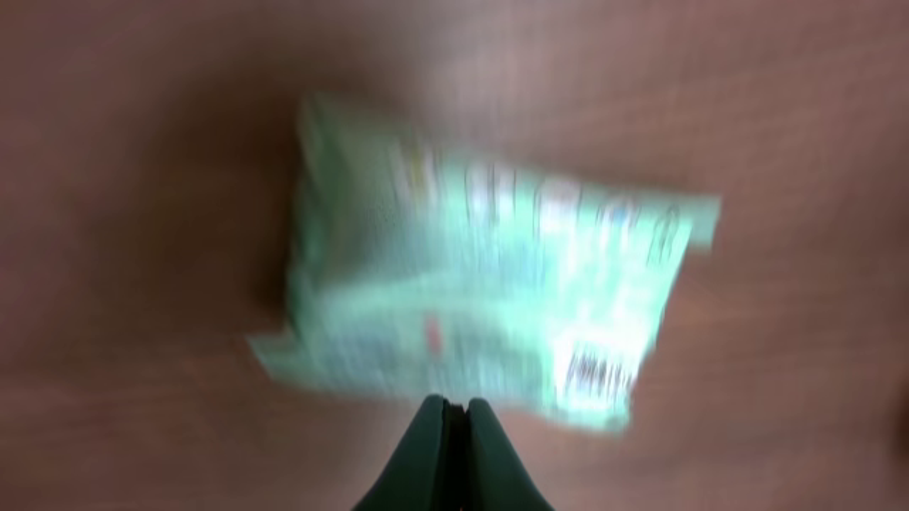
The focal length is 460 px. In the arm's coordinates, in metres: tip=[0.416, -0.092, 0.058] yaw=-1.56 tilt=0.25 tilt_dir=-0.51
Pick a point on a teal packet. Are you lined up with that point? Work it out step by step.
Teal packet: at (485, 268)
Where the gripper would land: (433, 332)
Gap right in the picture ≈ 0.015 m
Gap up in the picture ≈ 0.020 m
Picture right, in the arm's axes = (cos(yaw), sin(yaw)) = (cos(-1.56), sin(-1.56)) = (0.011, -1.000)
Picture up, in the arm's axes = (-sin(yaw), cos(yaw)) = (1.000, 0.011)
Move = gap right × picture right + gap up × picture up = 0.015 × (0.011, -1.000) + 0.020 × (1.000, 0.011) = (0.020, -0.015) m
New position = tip + move = (0.416, -0.092) + (0.020, -0.015) = (0.436, -0.107) m
Distance to move = √(0.020² + (-0.015)²) = 0.025 m
Lined up (within 0.02 m)? 0.025 ≥ 0.02, so no
